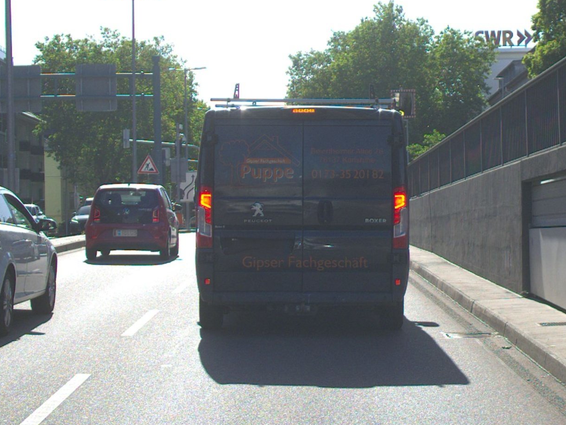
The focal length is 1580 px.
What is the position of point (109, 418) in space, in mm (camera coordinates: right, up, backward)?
(-1086, -1281, -9986)

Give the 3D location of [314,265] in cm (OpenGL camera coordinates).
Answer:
(29, -49, -1448)

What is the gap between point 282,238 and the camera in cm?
1450

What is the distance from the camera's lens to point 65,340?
14727 millimetres

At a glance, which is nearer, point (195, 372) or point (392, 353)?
point (195, 372)

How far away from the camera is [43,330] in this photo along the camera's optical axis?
1568cm

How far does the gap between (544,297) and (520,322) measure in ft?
8.41

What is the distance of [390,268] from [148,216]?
15.8 meters

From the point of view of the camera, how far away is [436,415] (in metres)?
10.2

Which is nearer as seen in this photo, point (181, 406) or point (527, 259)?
point (181, 406)

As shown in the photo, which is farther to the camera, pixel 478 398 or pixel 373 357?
pixel 373 357

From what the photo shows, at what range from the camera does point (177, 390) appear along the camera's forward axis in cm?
1142

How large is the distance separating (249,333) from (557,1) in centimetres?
4362

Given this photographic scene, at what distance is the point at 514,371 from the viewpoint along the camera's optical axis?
12521mm

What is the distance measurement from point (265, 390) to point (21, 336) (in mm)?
4403

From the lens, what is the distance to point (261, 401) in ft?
35.8

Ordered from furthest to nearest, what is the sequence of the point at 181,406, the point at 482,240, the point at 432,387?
1. the point at 482,240
2. the point at 432,387
3. the point at 181,406

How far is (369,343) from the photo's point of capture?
574 inches

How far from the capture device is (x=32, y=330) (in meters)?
15.7

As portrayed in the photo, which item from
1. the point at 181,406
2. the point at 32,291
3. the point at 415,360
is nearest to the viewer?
the point at 181,406

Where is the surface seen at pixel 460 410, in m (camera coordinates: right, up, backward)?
(1.18, -1.30, -10.53)

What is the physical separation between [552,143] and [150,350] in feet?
22.2

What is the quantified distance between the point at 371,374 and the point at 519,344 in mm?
2634
